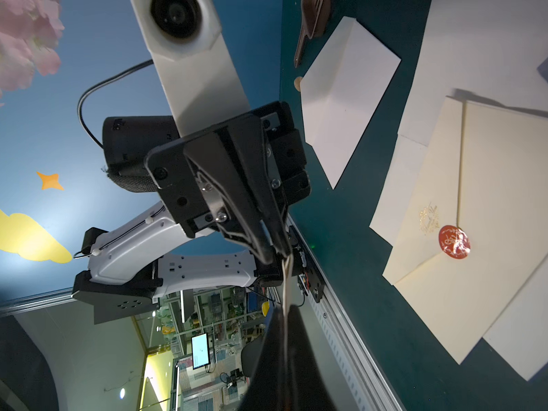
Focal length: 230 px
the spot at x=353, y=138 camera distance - 34.2 cm.
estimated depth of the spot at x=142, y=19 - 11.5 cm.
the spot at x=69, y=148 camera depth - 61.6 cm.
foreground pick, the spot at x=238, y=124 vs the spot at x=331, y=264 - The spot at x=238, y=124.
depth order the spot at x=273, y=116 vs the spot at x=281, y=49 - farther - The spot at x=281, y=49.
